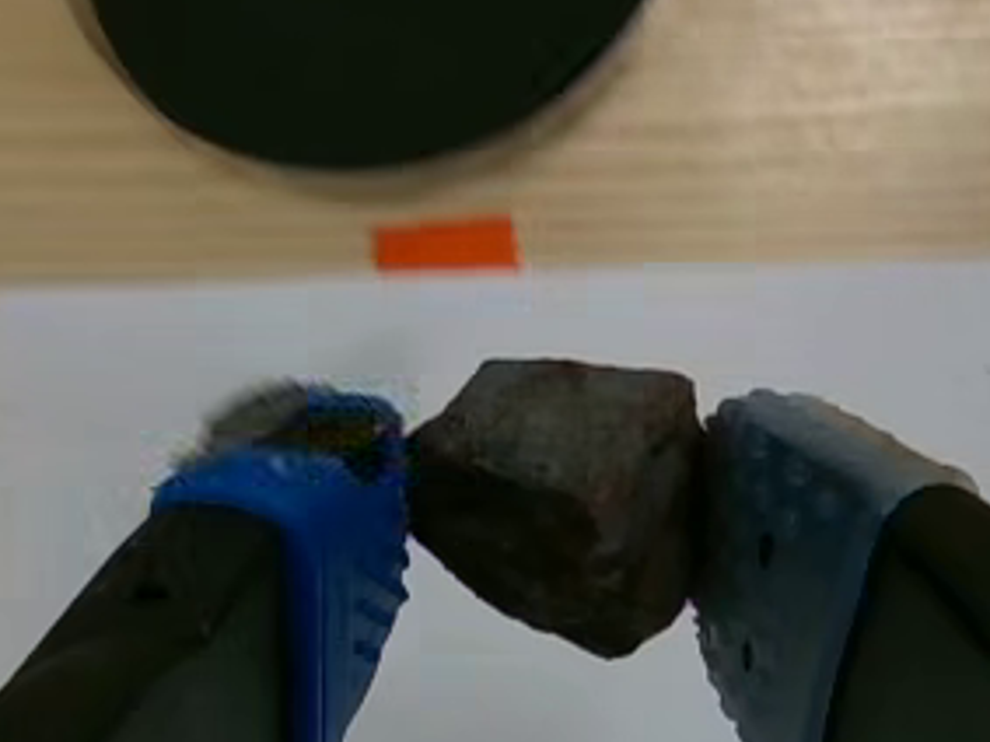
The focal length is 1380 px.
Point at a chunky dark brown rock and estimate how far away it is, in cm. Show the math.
Pixel: (554, 474)
Endpoints: (410, 498), (693, 515)
Apparent size = √((693 - 410)² + (515 - 498)²) = 284 px
Actual size ≈ 2.7 cm
Depth = focal length · actual size / apparent size = 1380 · 2.7 / 284 = 13.1 cm
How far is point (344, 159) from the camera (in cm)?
19.1
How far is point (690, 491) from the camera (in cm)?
13.0
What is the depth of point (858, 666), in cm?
10.7
